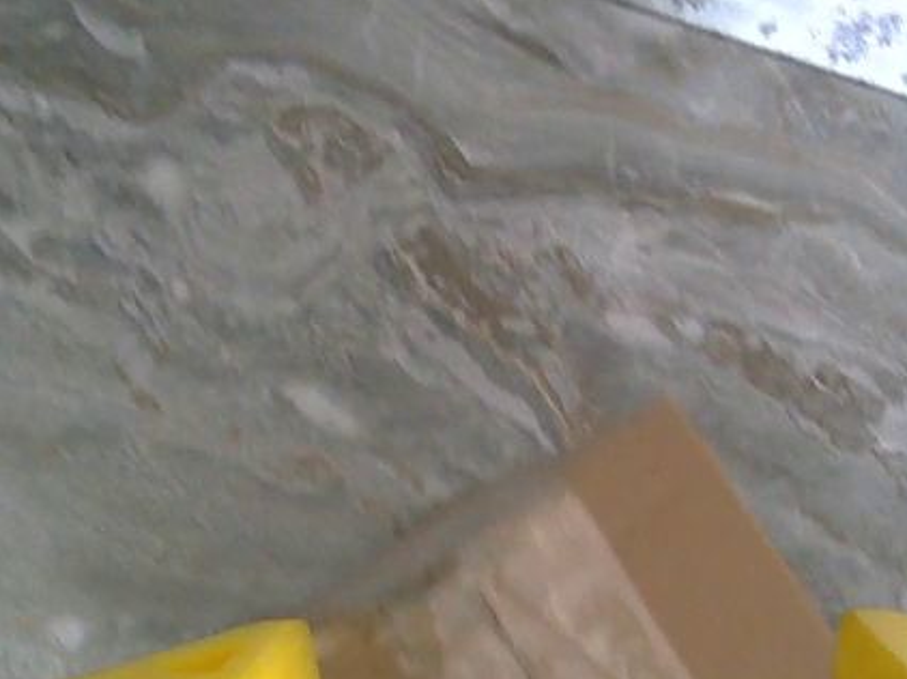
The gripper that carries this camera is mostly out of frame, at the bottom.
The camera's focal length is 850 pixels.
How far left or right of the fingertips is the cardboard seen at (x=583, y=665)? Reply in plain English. It comes to 3 mm right.
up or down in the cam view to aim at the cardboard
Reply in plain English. Down, in the image.
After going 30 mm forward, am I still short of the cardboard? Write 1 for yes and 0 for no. 1
